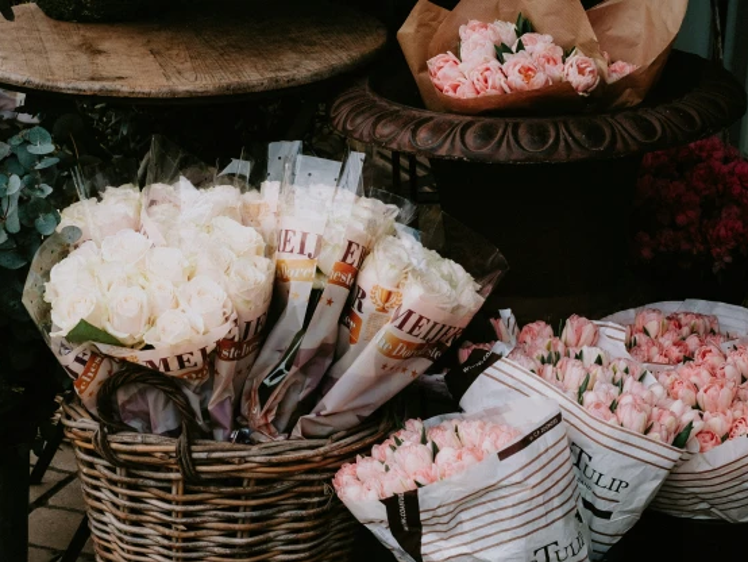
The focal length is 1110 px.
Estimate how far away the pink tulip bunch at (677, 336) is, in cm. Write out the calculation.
Opposite edges: (628, 331), (726, 340)
Real size ≈ 22.3 cm
Apparent size = √((726 − 628)² + (340 − 331)²) = 98 px
Depth = focal length × real size / apparent size = 1110 × 22.3 / 98 = 252.6 cm
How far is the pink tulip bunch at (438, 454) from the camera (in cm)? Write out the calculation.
Opposite edges: (333, 487), (510, 425)
Real size ≈ 33.9 cm
Apparent size = √((510 − 333)² + (487 − 425)²) = 188 px
Depth = focal length × real size / apparent size = 1110 × 33.9 / 188 = 200.2 cm
